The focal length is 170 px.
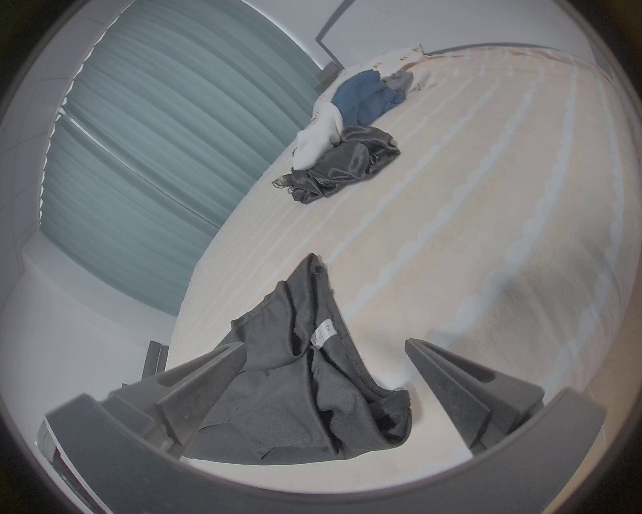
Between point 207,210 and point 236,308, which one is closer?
point 236,308

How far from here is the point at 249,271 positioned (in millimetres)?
388

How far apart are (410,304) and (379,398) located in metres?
0.077

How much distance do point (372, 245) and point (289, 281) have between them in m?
0.125

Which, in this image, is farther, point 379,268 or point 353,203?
point 353,203

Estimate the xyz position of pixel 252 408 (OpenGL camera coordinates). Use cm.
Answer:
(-8.1, -17.9, -15.8)

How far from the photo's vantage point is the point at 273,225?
0.428 meters

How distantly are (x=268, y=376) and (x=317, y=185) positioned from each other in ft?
1.018

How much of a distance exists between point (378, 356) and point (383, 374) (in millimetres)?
15

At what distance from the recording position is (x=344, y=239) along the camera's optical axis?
0.225 meters

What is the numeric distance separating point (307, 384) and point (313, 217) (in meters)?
0.256

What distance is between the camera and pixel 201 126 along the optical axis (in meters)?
1.030

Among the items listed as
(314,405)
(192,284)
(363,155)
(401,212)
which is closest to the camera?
(314,405)

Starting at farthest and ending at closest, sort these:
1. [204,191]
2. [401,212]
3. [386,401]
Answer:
[204,191] → [401,212] → [386,401]

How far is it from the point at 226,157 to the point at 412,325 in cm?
169.5

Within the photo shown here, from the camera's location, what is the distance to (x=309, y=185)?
0.321 metres

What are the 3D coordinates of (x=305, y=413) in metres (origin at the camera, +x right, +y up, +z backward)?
(-0.013, -0.132, -0.116)

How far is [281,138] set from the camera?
1314mm

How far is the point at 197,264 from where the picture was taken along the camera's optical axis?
1302 millimetres

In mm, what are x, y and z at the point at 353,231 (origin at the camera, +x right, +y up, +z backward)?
(42, 32, -221)

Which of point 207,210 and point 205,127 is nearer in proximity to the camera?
point 205,127

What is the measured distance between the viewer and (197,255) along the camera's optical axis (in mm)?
1657

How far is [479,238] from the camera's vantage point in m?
0.112
